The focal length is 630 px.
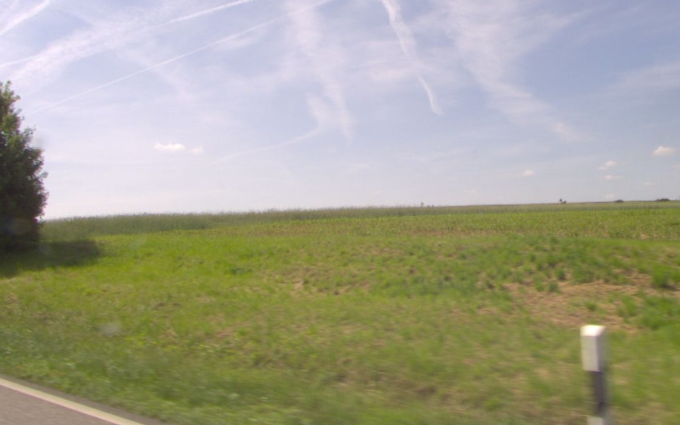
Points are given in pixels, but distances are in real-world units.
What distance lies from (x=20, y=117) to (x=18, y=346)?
15.0 m

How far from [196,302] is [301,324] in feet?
9.99

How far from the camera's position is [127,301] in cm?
1288

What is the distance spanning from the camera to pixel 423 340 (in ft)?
27.0

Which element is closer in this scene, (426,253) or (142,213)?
(426,253)

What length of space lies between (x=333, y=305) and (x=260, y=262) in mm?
6269

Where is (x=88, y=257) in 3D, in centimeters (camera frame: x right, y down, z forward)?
(-745, 133, 2009)

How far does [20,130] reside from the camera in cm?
2171

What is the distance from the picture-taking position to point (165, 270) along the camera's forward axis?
17.3m

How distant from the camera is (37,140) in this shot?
71.3ft

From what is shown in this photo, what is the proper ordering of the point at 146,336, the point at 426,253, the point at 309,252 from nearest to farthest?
the point at 146,336, the point at 426,253, the point at 309,252

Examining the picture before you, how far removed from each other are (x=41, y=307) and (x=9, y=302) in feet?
5.56

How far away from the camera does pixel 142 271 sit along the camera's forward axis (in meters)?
17.5

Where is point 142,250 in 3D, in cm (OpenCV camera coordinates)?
(-606, 115, 2054)

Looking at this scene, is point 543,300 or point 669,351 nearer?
point 669,351

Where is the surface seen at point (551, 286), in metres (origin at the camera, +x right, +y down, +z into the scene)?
(4.68, 1.58, 13.36)

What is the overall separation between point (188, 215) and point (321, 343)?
40.9 metres

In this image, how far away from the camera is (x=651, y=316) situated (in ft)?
34.0

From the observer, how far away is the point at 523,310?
1118 centimetres

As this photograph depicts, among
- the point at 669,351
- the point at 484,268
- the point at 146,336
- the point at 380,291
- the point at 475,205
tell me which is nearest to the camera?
the point at 669,351

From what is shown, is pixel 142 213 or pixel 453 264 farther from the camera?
pixel 142 213

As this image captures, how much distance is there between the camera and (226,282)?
1497 centimetres

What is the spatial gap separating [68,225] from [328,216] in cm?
1779
